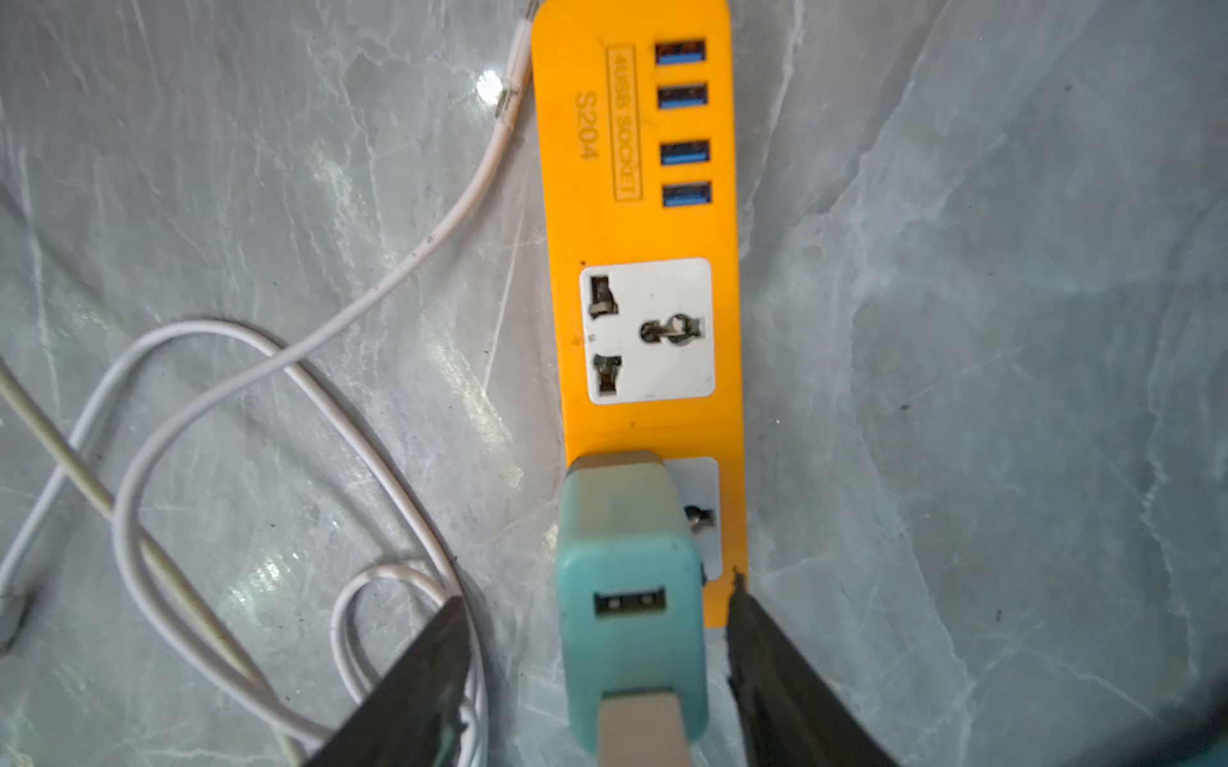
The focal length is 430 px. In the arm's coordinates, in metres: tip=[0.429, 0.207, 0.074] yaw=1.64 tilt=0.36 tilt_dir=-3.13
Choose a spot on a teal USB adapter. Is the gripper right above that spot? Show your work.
Teal USB adapter: at (632, 631)
Spot straight below the gripper: (604, 619)
Error right in the image ~ 0.005 m
Error up in the image ~ 0.011 m (measured in the arm's xy plane; from this camera angle, the point appears below the landing spot)
Image right, in the arm's axes = (cos(yaw), sin(yaw)) = (cos(1.64), sin(1.64)) = (-0.069, 0.998)
Image up, in the arm's axes = (-sin(yaw), cos(yaw)) = (-0.998, -0.069)
Move = error right * image right + error up * image up = 0.005 * (-0.069, 0.998) + 0.011 * (-0.998, -0.069) = (-0.011, 0.004) m
Goal = tip + move = (0.429, 0.207) + (-0.011, 0.004) = (0.418, 0.211) m
Distance to move = sqrt((-0.011)**2 + 0.004**2) = 0.012 m
Lined up (within 0.02 m)? 0.012 < 0.02, so yes
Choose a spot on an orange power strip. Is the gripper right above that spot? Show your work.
Orange power strip: at (639, 233)
Spot straight below the gripper: (604, 619)
Error right in the image ~ 0.009 m
Error up in the image ~ 0.083 m
Image right, in the arm's axes = (cos(yaw), sin(yaw)) = (cos(1.64), sin(1.64)) = (-0.069, 0.998)
Image up, in the arm's axes = (-sin(yaw), cos(yaw)) = (-0.998, -0.069)
Move = error right * image right + error up * image up = 0.009 * (-0.069, 0.998) + 0.083 * (-0.998, -0.069) = (-0.083, 0.003) m
Goal = tip + move = (0.429, 0.207) + (-0.083, 0.003) = (0.346, 0.210) m
Distance to move = sqrt((-0.083)**2 + 0.003**2) = 0.083 m
Lined up (within 0.02 m)? 0.083 >= 0.02, so no
